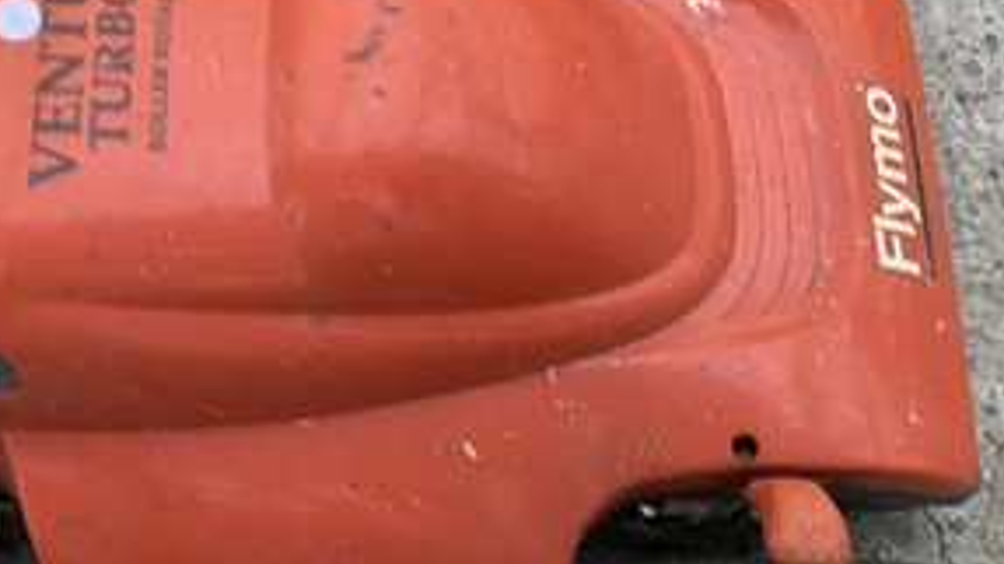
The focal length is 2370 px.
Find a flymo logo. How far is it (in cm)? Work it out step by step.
Position in the image: (897, 187)
Edge pixels: (883, 89), (911, 274)
Apparent size = sqrt((911 - 883)^2 + (274 - 89)^2) = 187 px
Real size: about 9.3 cm
Depth = focal length * real size / apparent size = 2370 * 9.3 / 187 = 117.9 cm
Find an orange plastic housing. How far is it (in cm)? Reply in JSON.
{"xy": [302, 208], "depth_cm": 105.2}
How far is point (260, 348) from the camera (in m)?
1.080
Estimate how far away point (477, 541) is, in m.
1.122
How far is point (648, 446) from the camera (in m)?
1.119
